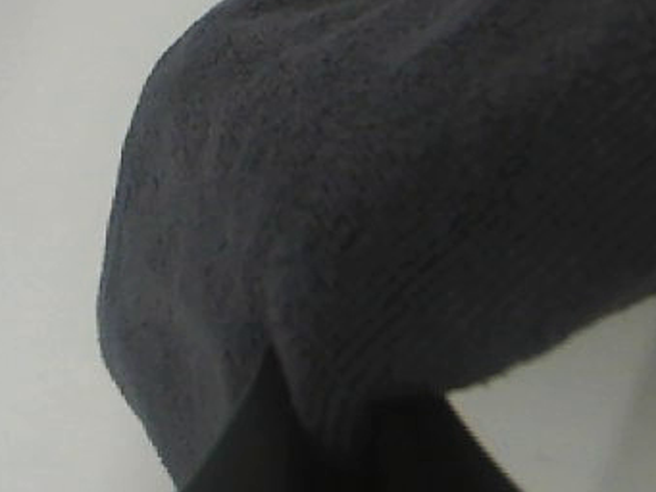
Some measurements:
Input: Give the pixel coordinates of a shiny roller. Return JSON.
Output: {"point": null}
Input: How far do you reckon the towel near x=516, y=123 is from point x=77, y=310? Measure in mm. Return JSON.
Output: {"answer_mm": 293}
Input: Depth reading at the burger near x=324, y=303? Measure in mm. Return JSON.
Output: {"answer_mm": null}
